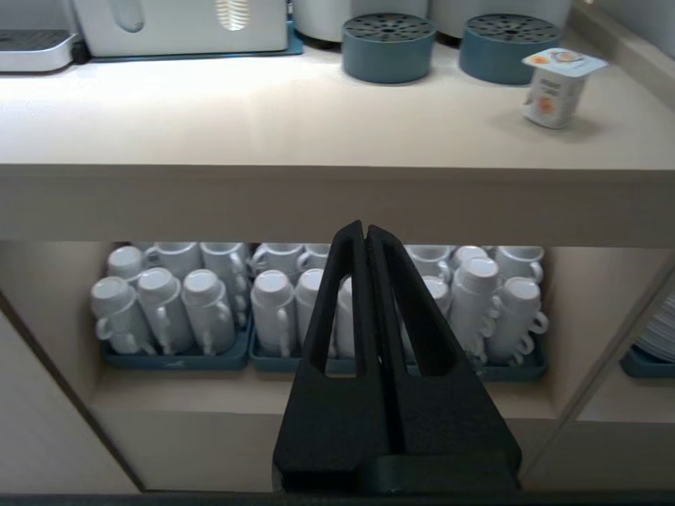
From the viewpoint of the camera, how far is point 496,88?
0.58 metres

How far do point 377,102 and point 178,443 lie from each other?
729 millimetres

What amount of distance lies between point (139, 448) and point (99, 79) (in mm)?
691

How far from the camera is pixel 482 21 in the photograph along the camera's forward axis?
61.8 centimetres

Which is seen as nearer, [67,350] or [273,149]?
[273,149]

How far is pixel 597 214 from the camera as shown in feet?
1.57

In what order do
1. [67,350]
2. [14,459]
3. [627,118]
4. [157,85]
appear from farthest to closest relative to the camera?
[14,459], [67,350], [157,85], [627,118]

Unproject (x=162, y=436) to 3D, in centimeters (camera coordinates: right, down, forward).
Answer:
(-33.5, 35.1, 86.0)

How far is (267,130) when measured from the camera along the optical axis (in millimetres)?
490

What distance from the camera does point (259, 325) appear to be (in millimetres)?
814

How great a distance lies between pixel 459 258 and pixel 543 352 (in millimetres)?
223

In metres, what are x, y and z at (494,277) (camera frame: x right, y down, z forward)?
(0.245, 0.039, 0.726)

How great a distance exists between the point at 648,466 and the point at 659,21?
2.642ft

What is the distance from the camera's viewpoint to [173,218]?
0.48 meters

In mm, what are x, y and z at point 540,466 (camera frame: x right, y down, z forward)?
(405, 429, 922)

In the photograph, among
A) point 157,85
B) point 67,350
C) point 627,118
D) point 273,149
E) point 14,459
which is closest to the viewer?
point 273,149

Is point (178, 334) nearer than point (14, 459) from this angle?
Yes

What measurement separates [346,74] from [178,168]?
0.28 metres

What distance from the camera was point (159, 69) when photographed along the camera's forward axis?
24.38 inches

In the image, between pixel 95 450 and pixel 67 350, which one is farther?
pixel 95 450

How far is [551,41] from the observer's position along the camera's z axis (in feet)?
1.85

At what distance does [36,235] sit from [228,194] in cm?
23.6

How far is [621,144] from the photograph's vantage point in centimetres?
47.1
